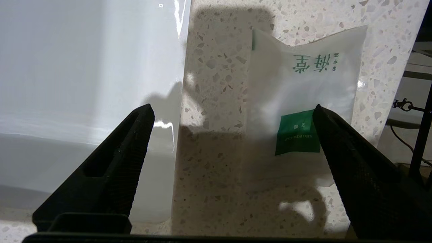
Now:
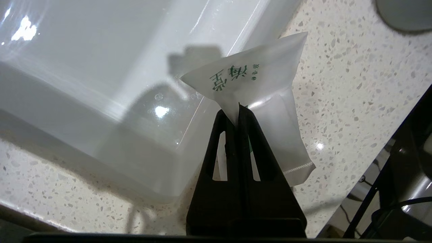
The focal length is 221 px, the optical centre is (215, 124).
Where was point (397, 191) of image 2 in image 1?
out of view
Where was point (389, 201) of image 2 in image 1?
out of view
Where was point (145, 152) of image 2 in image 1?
hidden
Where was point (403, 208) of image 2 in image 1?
out of view
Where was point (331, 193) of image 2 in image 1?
hidden
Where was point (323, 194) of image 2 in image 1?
hidden
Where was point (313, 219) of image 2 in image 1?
hidden
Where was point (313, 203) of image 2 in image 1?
hidden
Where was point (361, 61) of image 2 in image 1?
out of view
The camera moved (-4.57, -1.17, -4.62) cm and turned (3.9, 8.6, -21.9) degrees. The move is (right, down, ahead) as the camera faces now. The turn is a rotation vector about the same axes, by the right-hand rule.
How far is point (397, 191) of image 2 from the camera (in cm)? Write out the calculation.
In image 1: out of view, so can't triangulate
Depth ≈ 28.7 cm
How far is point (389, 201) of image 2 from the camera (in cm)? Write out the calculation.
In image 1: out of view, so can't triangulate
Depth ≈ 28.7 cm
